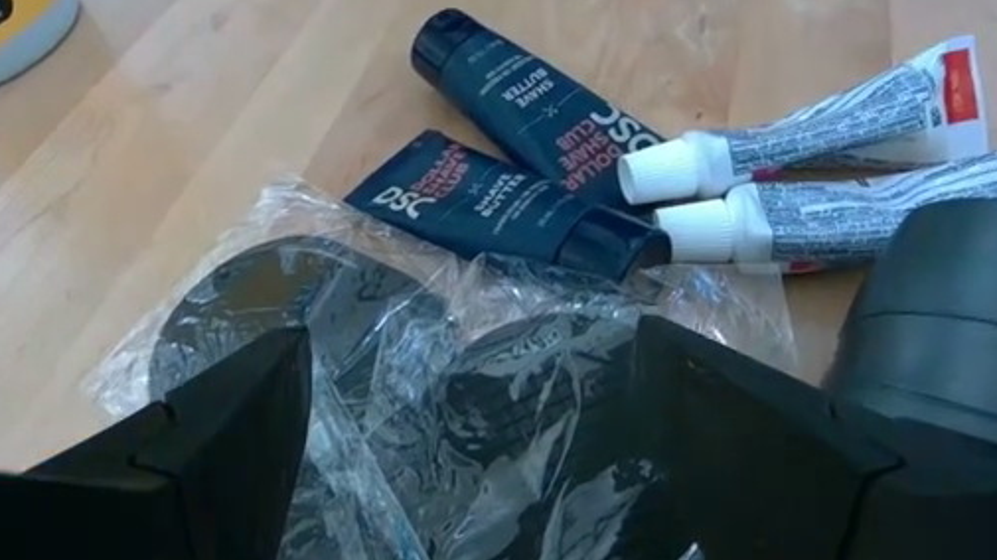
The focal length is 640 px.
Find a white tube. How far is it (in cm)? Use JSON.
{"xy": [903, 123], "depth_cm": 17.0}
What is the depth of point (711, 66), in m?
0.227
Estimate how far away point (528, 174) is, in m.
0.189
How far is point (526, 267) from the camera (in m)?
0.166
